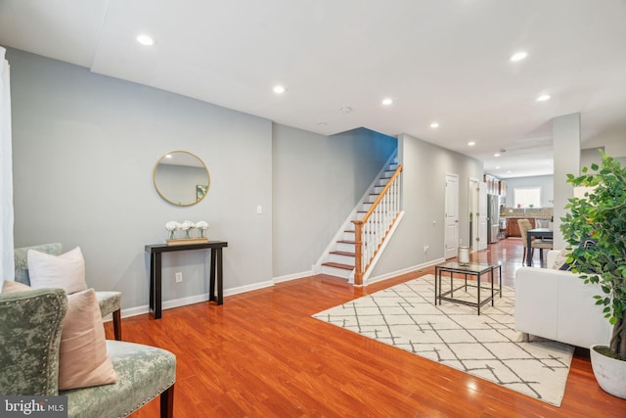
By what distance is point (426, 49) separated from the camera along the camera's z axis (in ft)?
8.37

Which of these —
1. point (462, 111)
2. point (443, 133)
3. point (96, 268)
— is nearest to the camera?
point (96, 268)

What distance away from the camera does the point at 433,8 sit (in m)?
2.03

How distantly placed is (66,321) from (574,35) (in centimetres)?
377

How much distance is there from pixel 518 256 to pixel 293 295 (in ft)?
20.7

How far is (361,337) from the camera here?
106 inches

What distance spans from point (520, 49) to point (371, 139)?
4.13 m

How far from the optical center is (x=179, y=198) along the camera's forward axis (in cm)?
359

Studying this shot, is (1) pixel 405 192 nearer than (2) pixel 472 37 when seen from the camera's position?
No

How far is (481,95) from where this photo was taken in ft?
11.8

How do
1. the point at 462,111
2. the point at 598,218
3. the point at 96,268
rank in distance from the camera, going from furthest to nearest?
the point at 462,111
the point at 96,268
the point at 598,218

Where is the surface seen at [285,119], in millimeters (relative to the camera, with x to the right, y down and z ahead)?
(-443, -1414, 4566)

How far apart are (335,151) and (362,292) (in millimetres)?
2850

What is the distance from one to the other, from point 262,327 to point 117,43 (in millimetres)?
2928

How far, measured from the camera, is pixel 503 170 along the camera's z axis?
1048cm

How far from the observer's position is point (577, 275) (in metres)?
2.29

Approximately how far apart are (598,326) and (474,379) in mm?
1089

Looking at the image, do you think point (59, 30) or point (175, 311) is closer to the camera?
point (59, 30)

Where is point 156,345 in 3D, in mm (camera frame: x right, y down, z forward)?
(-1382, 1197, 2531)

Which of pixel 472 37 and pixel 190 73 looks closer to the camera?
pixel 472 37

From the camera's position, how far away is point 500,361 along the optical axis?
2240 millimetres

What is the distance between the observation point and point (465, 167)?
7520 millimetres

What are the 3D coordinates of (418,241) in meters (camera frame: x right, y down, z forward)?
(2.10, 0.65, 5.75)
